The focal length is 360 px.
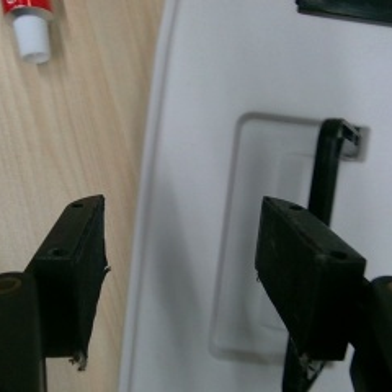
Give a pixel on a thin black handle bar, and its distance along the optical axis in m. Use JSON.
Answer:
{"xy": [325, 167], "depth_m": 0.122}

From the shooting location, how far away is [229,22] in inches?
6.00

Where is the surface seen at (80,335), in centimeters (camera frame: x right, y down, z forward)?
(-2.4, 3.0, 7.2)

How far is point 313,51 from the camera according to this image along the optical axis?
159mm

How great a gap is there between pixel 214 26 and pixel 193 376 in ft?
0.514

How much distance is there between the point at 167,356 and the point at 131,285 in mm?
38

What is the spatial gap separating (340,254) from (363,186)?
0.103 m

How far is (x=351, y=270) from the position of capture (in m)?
0.074

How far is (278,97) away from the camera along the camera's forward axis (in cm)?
15.9

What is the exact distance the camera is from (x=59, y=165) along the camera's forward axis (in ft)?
0.556

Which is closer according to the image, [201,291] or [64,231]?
[64,231]

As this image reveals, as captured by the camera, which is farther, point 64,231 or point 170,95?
point 170,95

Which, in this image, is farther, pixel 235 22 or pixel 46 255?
pixel 235 22

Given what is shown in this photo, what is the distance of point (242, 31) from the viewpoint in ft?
0.504

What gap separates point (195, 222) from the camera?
0.158 meters

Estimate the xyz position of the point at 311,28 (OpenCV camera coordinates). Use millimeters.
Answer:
(48, -71, 158)

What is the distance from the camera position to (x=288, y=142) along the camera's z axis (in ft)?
0.536

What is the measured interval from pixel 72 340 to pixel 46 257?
0.75 inches
